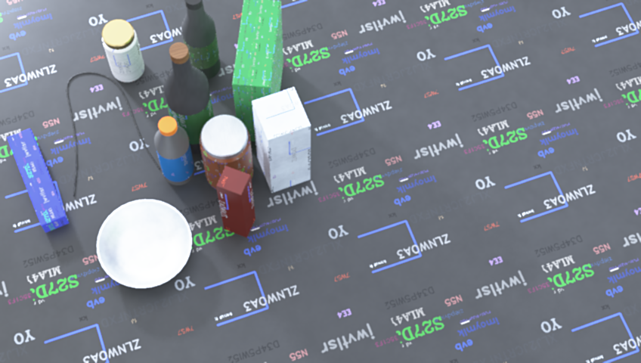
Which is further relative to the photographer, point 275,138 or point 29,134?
point 29,134

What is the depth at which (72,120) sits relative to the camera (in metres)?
2.047

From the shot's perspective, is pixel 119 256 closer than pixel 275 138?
No

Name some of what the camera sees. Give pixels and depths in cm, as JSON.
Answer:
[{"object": "box", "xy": [258, 57], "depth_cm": 186.7}]

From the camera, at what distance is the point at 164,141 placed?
1.866 metres

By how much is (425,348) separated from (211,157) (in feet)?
1.587

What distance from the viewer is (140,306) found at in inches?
75.04

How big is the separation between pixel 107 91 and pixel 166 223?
297mm

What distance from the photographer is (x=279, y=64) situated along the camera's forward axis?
200.3cm

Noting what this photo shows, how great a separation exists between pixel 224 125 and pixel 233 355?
1.271 feet

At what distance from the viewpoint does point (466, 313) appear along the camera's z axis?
1908 mm

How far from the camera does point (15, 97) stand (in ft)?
6.786

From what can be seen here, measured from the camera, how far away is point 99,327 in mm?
1890

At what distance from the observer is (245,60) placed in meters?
1.865

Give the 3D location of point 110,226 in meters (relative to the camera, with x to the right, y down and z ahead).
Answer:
(-0.365, 0.078, 1.937)

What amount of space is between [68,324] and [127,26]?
0.534 metres

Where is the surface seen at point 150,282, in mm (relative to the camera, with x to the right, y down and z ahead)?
(-290, 173, 1903)
